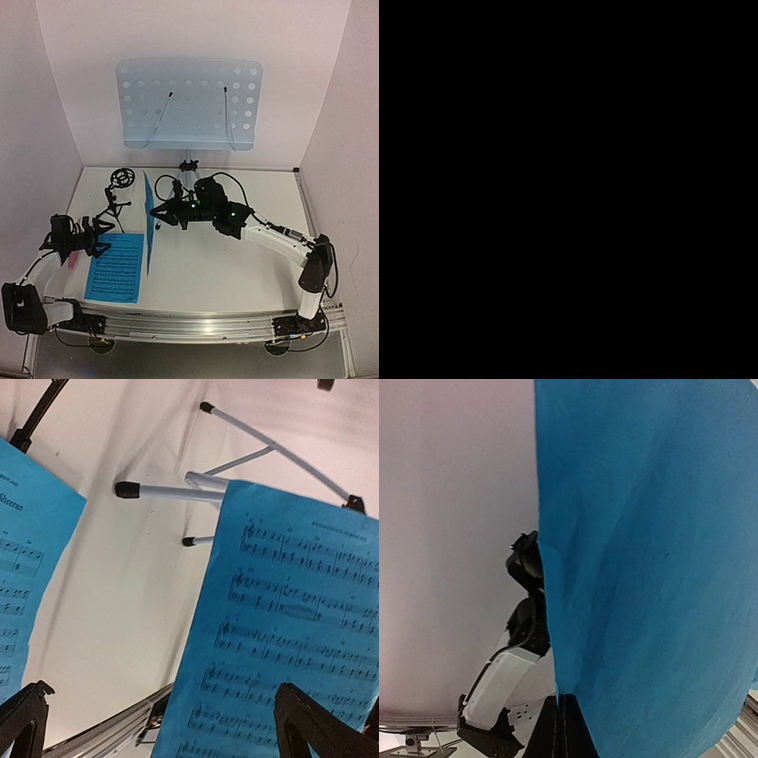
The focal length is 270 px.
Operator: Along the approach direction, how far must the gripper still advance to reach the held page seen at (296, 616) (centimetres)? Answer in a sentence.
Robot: To be level with the held page seen at (296, 616), the gripper must still advance 8.8 centimetres.
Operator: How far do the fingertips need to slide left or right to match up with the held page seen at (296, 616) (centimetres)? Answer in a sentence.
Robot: For the fingers to line up with the held page seen at (296, 616), the hand should shift 10.2 centimetres to the right.
